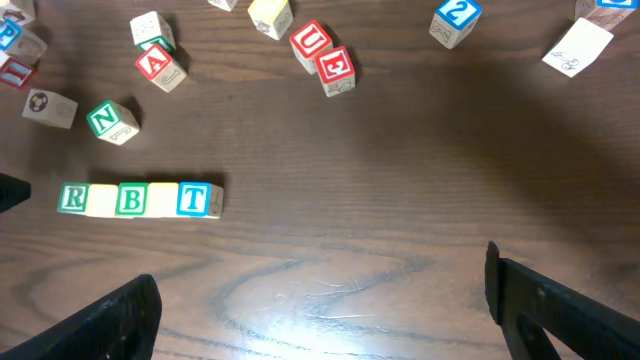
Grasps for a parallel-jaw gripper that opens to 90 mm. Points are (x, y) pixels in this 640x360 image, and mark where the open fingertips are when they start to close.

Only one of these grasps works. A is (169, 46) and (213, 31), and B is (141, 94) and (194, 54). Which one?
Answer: B

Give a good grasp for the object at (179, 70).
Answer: [[148, 90], [185, 56]]

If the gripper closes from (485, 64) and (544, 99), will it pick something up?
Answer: No

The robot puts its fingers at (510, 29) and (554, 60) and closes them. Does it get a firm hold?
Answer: No

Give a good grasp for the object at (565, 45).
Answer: [[542, 38], [596, 70]]

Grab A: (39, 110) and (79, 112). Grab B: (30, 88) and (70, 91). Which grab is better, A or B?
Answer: A

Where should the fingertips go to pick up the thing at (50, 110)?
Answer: [[30, 130], [76, 84]]

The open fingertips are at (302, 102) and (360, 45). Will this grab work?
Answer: Yes

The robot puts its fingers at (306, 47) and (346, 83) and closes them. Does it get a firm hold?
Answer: No

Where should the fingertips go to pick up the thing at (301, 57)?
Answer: [[302, 82], [349, 48]]

